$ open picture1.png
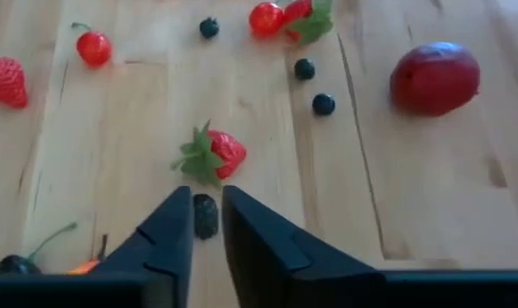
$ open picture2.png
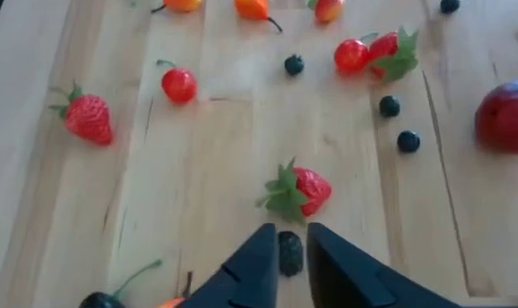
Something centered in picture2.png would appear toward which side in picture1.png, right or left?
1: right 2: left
2
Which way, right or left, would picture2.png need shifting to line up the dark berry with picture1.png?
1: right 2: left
2
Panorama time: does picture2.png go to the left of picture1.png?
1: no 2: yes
2
